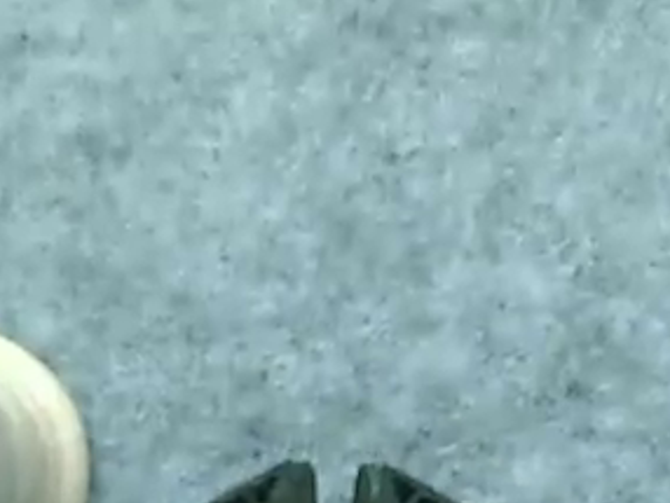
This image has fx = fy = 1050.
Tell me the distance from the camera to pixel (600,1). (in millimetres) Roughly is fine. around 145 mm
Pixel (190,36) — depth (millimetres)? Roughly is fine. around 139 mm
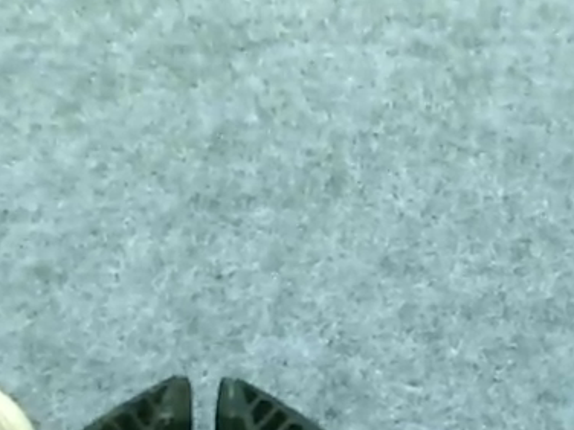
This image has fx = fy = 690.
Tell me the distance from the camera to pixel (486,328). (in millimetres) Roughly is fine. around 160 mm
Pixel (324,105) — depth (millimetres)? Roughly is fine. around 164 mm
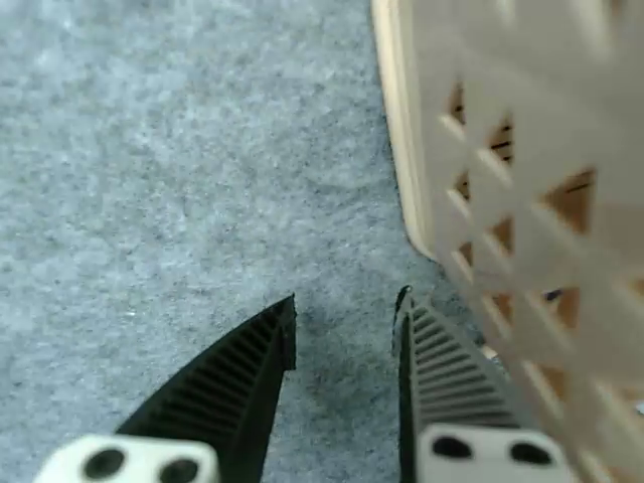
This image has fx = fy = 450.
Tell me the distance from the camera to pixel (543,466). (in millimetres) Roughly is fine. around 71 mm
Pixel (322,328) — depth (millimetres)? Roughly is fine. around 147 mm
